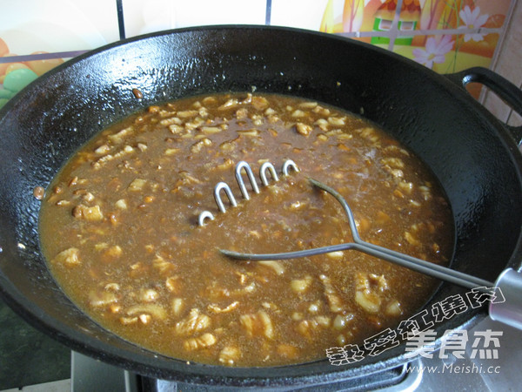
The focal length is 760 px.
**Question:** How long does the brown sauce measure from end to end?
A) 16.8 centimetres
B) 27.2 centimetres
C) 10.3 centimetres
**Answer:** B

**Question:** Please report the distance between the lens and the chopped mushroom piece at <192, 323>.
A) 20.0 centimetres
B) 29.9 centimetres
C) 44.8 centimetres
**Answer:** C

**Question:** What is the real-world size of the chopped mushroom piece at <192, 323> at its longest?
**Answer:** 2.2 centimetres

